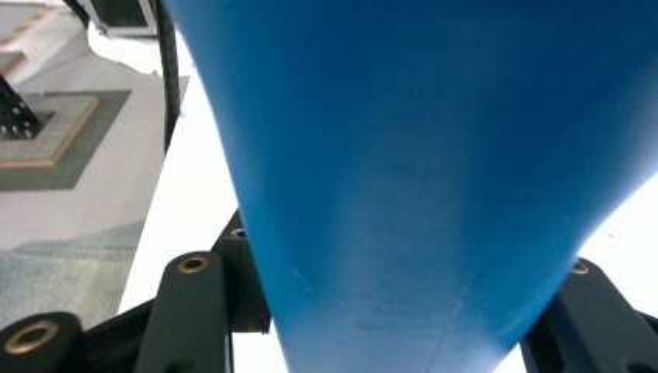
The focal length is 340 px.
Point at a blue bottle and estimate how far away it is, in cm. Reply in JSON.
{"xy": [419, 156], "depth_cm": 4.0}
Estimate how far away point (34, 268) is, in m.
0.298
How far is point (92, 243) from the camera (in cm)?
32.4
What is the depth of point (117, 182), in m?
1.189
